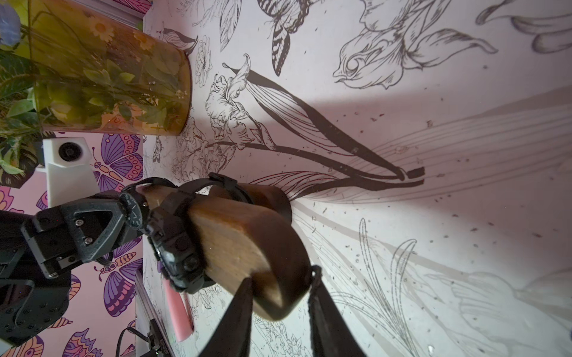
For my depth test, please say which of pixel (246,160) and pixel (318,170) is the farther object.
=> pixel (246,160)
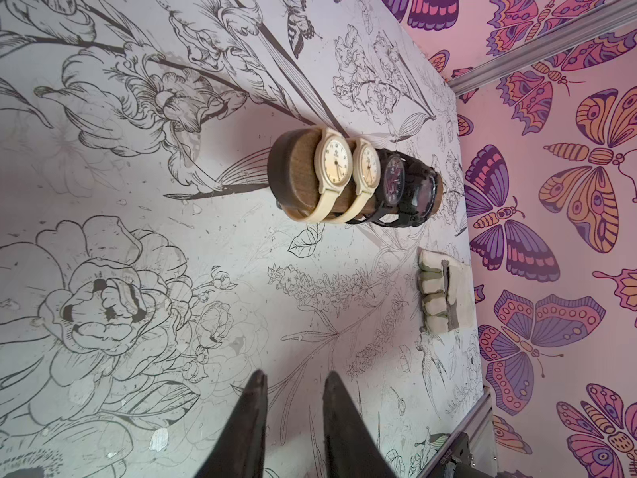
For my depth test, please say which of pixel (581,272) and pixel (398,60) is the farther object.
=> pixel (581,272)
